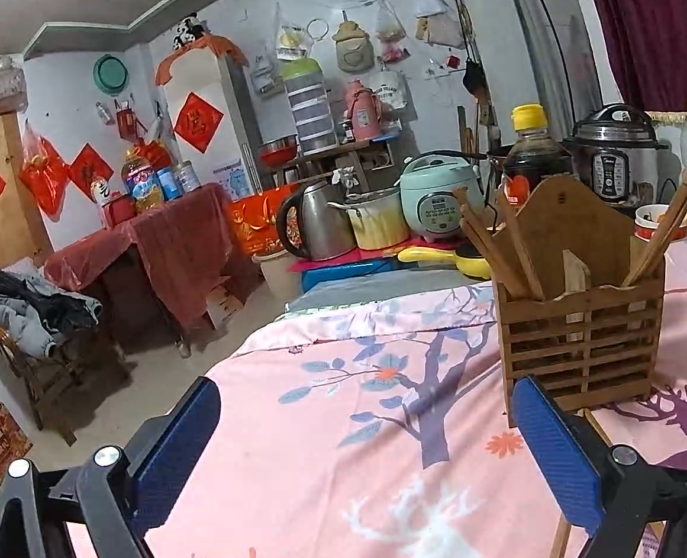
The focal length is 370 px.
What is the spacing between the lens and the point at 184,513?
25.1 centimetres

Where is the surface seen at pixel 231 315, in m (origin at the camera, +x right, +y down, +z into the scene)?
(-0.673, 0.218, 2.099)

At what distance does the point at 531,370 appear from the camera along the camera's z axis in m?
0.256

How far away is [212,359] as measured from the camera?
1.694 m

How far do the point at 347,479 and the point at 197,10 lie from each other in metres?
3.174

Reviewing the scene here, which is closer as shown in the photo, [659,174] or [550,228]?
[550,228]

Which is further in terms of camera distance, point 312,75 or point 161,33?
point 161,33

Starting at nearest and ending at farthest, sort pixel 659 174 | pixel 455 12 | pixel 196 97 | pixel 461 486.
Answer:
pixel 461 486
pixel 659 174
pixel 455 12
pixel 196 97

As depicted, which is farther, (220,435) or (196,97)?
(196,97)

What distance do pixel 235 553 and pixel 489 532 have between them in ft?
0.600

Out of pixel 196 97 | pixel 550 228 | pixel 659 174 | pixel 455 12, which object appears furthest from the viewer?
pixel 196 97

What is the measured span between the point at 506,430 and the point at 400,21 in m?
2.463

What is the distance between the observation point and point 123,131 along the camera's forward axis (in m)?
2.334

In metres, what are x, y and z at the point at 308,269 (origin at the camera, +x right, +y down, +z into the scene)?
(-0.099, -0.027, 1.033)

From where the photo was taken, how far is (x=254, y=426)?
1.212 feet

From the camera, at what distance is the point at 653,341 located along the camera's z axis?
0.711 ft

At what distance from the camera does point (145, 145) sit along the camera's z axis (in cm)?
248.0

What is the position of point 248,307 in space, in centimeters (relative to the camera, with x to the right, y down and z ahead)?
(-58.2, 17.6, 216.6)

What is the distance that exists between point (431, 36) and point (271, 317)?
6.557 ft

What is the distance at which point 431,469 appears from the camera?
0.255m

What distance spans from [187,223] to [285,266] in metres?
0.595

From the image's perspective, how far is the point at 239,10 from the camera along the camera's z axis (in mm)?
2101

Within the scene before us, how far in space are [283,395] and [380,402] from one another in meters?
0.126
